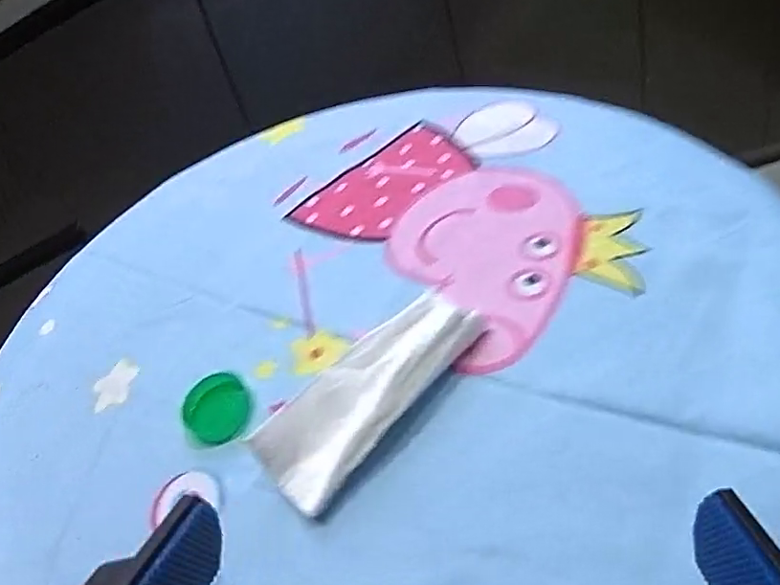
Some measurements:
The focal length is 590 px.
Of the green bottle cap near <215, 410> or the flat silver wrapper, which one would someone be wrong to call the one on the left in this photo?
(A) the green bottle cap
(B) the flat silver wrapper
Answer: B
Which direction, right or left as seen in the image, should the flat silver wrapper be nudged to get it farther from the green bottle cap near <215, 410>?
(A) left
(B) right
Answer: B
